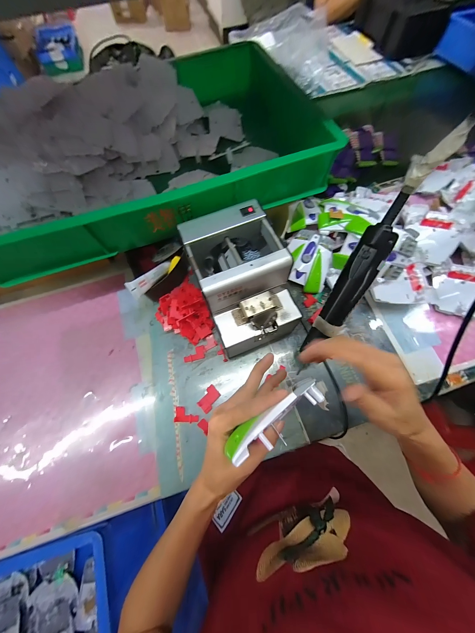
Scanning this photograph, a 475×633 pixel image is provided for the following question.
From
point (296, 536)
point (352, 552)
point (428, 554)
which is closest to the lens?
point (428, 554)

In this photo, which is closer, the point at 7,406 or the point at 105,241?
the point at 105,241

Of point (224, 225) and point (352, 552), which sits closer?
point (352, 552)

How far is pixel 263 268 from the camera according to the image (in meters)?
0.274

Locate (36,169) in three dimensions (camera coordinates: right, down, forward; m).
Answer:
(-0.286, -0.208, 0.303)

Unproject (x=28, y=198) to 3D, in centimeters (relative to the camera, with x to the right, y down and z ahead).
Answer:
(-29.5, -16.6, 30.1)

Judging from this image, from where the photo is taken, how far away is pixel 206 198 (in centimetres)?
31.0

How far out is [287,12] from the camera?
0.737 metres

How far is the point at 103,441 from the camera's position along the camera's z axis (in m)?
0.339

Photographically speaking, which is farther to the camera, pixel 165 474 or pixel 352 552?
pixel 165 474

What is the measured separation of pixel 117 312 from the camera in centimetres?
42.0

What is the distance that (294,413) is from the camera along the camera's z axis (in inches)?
13.44

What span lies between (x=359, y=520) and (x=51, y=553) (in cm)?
44.2

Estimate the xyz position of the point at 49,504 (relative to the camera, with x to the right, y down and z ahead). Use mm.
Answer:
(-274, 274, 312)

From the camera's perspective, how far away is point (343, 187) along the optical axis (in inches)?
19.70

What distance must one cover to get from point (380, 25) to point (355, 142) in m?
0.563

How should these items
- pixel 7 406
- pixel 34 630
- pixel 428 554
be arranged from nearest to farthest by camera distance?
pixel 428 554, pixel 7 406, pixel 34 630

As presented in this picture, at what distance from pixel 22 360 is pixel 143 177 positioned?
1.322 feet

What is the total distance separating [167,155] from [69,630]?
38.19 inches

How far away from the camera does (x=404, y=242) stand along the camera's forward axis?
0.335 m

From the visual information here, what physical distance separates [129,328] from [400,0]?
127.2cm

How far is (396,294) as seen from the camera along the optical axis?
1.207 feet

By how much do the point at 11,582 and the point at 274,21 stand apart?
1.748 meters
